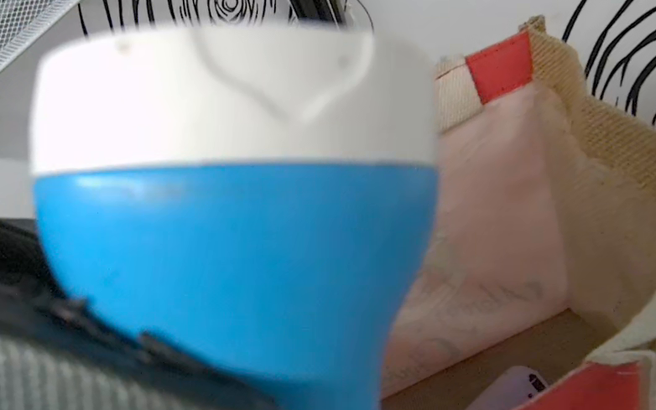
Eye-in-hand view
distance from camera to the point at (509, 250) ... 441 millimetres.
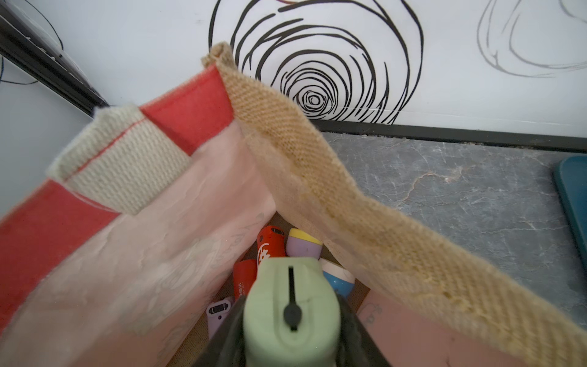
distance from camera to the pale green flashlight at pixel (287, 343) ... 65 millimetres.
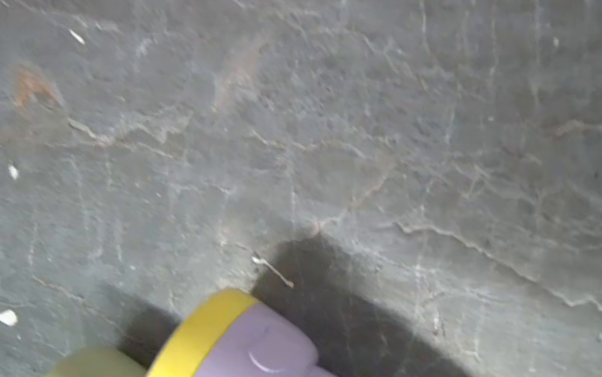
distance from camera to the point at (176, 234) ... 181 millimetres.
